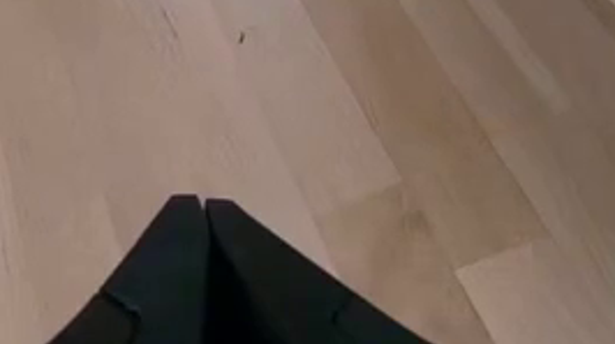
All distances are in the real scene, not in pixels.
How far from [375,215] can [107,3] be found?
20.4cm

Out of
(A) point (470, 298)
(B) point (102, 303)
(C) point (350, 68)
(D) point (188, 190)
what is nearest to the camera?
(B) point (102, 303)

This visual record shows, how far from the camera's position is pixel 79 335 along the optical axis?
65 millimetres

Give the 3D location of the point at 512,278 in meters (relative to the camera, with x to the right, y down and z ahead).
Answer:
(0.087, 0.046, 0.363)

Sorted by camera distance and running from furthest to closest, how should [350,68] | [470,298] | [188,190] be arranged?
[350,68] > [188,190] > [470,298]

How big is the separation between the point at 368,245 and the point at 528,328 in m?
0.07

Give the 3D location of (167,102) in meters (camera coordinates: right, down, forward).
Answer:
(-0.077, -0.038, 0.406)

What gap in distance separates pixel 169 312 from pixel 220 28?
14.62 inches

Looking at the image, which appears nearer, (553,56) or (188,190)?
(188,190)

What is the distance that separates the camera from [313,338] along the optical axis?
2.73 inches

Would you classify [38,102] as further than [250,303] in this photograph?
Yes

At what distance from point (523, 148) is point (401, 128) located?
2.23 inches

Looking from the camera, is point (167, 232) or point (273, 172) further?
point (273, 172)

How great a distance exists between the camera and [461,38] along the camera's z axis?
42.0 cm

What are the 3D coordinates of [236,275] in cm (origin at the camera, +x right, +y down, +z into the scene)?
(-0.8, 1.1, 8.4)

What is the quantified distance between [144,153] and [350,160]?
0.348ft

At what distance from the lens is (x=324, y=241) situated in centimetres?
37.1

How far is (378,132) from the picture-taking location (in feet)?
1.30

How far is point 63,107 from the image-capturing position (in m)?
0.41

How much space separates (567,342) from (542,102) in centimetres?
11.8

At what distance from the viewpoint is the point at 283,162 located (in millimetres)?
389

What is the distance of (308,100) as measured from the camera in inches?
15.96

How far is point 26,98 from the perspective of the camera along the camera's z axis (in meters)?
0.41
